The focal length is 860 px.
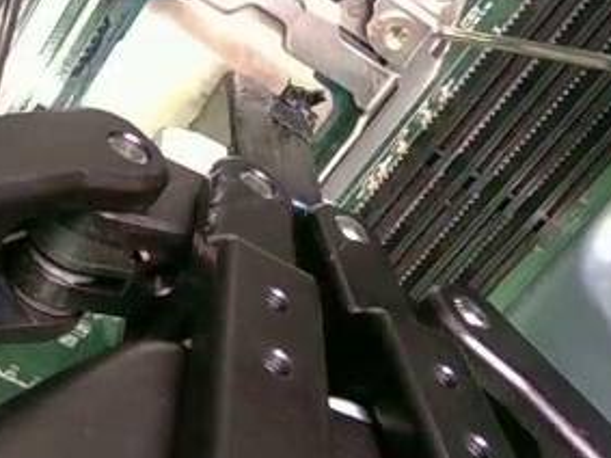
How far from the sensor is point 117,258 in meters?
0.108

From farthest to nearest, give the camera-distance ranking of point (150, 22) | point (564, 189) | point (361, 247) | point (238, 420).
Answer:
point (564, 189) > point (150, 22) > point (361, 247) > point (238, 420)

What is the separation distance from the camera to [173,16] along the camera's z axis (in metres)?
0.156

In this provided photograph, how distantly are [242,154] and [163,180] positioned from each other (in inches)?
1.01

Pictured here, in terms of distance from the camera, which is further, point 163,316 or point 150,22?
point 150,22

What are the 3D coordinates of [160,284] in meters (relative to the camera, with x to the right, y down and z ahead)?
(-0.019, 0.007, 0.114)

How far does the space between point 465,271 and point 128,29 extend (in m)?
0.095

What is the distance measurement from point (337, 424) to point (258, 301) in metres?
0.016

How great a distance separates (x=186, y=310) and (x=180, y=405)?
2.0 cm

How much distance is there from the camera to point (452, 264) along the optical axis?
202mm

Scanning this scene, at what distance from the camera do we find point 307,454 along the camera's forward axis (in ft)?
0.244

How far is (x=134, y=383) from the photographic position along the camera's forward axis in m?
0.079

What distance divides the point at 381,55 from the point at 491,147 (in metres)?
0.034

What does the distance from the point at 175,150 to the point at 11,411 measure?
68mm

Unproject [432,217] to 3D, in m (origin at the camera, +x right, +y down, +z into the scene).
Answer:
(0.027, -0.003, 0.194)

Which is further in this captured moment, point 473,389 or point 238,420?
point 473,389

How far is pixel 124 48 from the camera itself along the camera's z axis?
15.8cm

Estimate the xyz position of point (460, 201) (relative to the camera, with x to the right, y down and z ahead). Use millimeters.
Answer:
(33, -6, 193)

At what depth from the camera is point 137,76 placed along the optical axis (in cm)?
16.1

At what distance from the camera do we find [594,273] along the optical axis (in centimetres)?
20.0

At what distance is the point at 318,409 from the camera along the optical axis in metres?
0.082

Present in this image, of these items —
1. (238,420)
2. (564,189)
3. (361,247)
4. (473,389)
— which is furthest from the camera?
(564,189)
